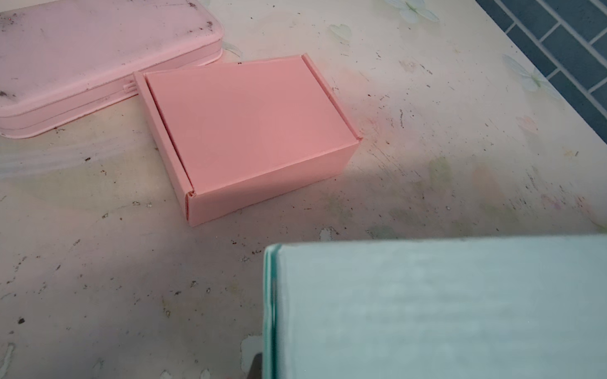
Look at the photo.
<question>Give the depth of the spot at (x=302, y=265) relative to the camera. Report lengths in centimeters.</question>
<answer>6.8</answer>
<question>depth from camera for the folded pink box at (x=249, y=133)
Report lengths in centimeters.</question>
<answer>20.7</answer>
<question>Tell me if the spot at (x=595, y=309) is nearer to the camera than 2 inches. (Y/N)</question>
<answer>N</answer>
